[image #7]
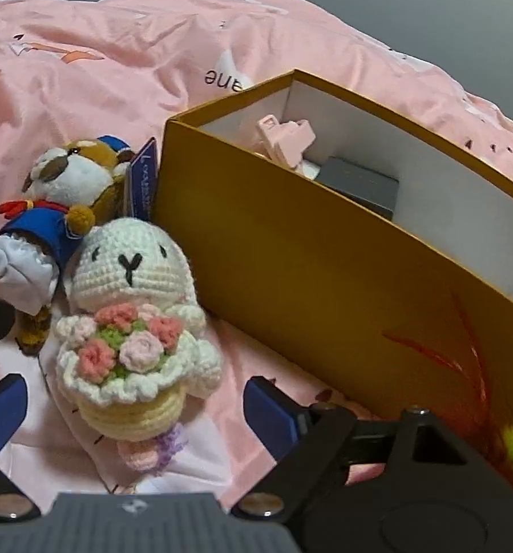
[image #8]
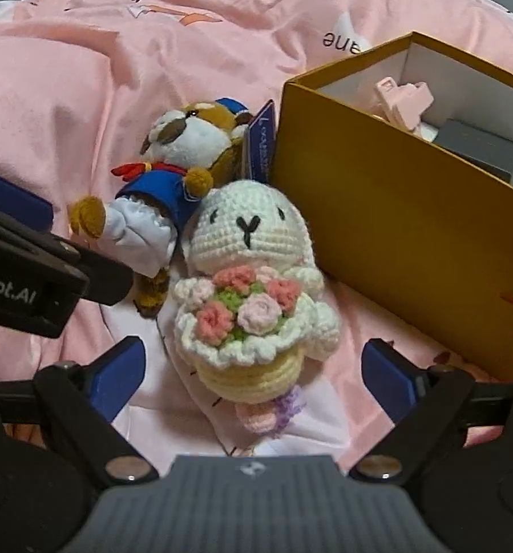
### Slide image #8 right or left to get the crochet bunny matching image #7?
Left

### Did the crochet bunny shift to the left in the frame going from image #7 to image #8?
No

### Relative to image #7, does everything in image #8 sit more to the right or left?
Right

